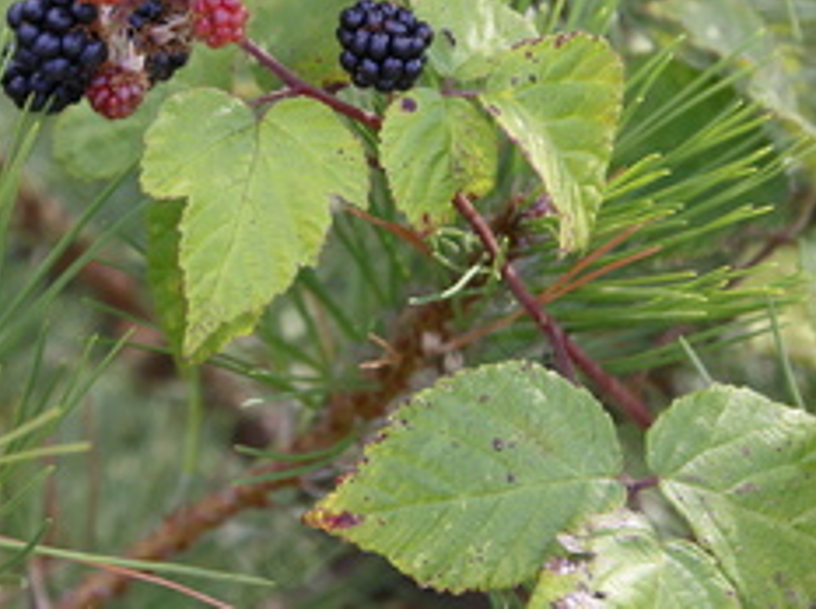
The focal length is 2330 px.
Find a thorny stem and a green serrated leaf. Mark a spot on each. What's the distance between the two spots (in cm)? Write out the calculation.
Thorny stem: at (555, 327), depth ≈ 45.1 cm
Green serrated leaf: at (481, 477), depth ≈ 41.4 cm
Difference in the image plane ≈ 2.8 cm
Depth difference = 45.1 - 41.4 = 3.7 cm
Distance = √(difference in the image plane² + depth difference²) = √(2.8² + 3.7²) = 4.6 cm
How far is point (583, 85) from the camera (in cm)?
42.2
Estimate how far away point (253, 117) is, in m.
0.427
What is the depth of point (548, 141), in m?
0.418
